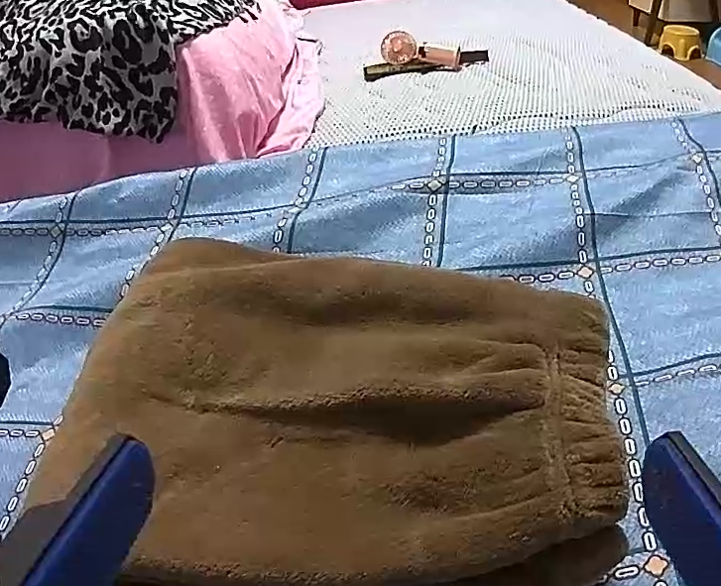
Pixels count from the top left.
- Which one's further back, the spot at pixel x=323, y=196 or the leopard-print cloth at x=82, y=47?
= leopard-print cloth at x=82, y=47
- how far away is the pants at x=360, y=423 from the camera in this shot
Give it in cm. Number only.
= 26.6
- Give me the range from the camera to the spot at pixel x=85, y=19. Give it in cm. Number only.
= 90.4
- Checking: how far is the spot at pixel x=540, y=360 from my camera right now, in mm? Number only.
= 272
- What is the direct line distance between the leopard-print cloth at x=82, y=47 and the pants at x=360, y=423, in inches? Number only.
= 35.9
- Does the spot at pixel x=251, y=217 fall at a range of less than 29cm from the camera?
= no
